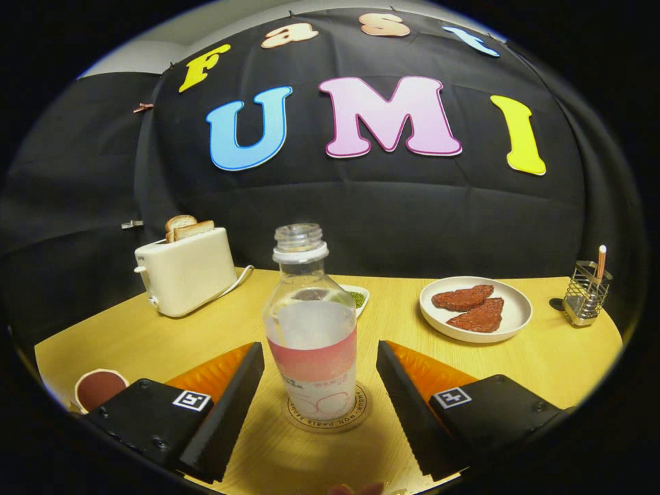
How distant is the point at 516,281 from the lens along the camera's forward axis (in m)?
0.387

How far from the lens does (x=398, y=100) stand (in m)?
0.436

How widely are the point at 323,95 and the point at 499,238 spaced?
2.074 ft

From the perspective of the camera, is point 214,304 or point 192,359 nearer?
point 192,359

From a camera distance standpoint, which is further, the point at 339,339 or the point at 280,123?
the point at 280,123

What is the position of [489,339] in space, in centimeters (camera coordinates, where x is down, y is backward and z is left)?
(13.7, -21.8, -21.2)

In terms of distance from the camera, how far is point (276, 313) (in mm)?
110

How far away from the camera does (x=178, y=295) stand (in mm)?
344

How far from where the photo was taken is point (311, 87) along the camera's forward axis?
0.477 m

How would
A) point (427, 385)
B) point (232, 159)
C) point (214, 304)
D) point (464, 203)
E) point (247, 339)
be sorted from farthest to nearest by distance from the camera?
point (232, 159) → point (464, 203) → point (214, 304) → point (247, 339) → point (427, 385)

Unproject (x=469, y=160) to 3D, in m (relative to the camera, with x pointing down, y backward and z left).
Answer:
(-0.246, -0.433, -0.340)

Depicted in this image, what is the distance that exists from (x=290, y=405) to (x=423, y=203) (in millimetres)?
513

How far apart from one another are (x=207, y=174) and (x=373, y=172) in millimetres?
531

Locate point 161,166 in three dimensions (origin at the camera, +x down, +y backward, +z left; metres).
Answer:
(-0.407, -0.702, 0.710)

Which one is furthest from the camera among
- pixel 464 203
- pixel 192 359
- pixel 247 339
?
pixel 464 203

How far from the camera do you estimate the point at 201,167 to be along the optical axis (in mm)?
638

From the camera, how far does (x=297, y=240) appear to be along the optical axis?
112 millimetres

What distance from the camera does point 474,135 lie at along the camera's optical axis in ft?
1.341

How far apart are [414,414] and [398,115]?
0.613 meters

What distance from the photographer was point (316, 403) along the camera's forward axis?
0.398ft

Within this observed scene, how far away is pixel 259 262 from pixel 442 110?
28.30 inches

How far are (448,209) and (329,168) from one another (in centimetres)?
31.1

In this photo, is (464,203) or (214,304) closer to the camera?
(214,304)
